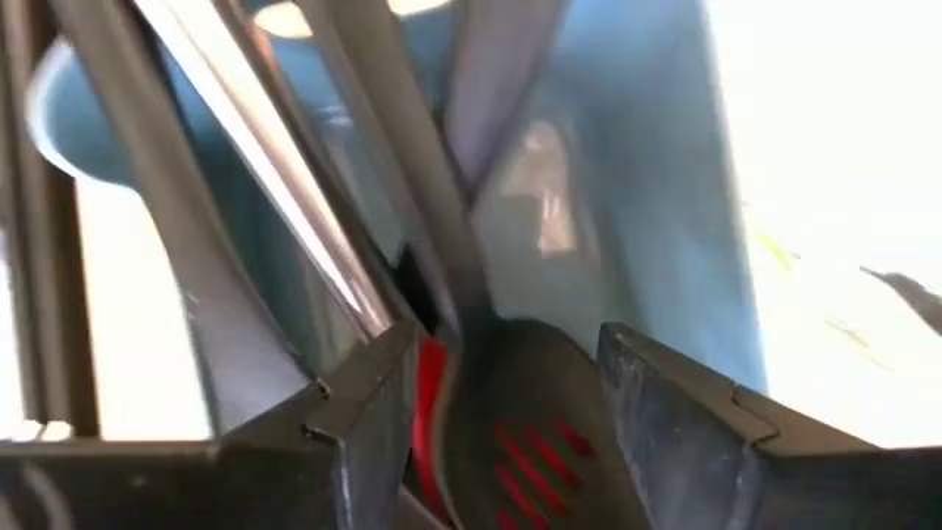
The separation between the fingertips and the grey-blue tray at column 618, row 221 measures 8.2 cm.
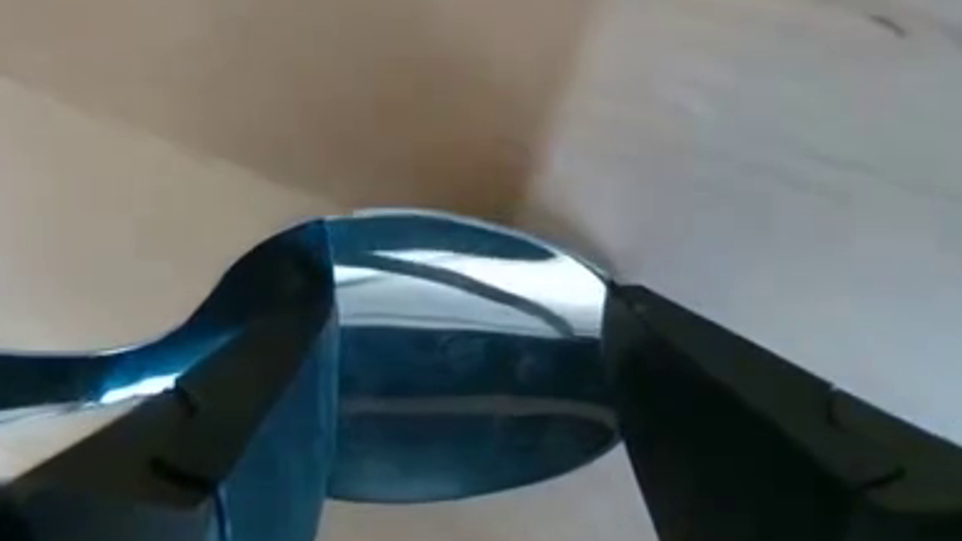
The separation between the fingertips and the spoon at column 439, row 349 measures 0.9 cm.
